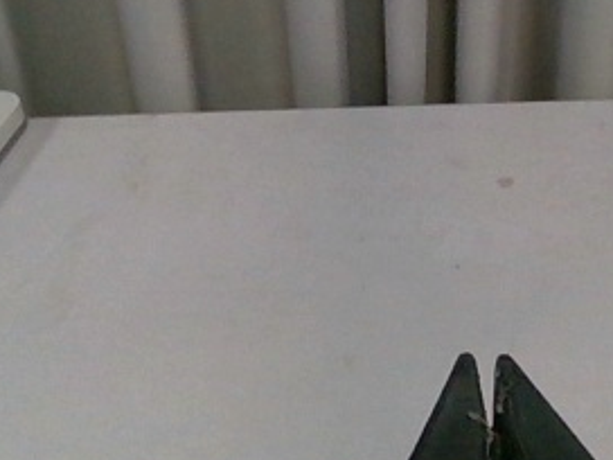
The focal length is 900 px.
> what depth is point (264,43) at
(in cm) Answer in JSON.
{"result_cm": 60.6}
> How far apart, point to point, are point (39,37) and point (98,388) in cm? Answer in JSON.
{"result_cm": 31.0}
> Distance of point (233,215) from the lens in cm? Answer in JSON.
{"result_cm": 46.4}
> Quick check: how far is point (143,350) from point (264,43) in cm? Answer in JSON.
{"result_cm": 28.7}
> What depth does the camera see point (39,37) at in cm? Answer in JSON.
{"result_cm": 59.4}
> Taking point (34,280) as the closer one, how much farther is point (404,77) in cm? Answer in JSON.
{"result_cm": 13.7}
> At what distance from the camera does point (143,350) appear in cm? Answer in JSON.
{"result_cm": 38.2}
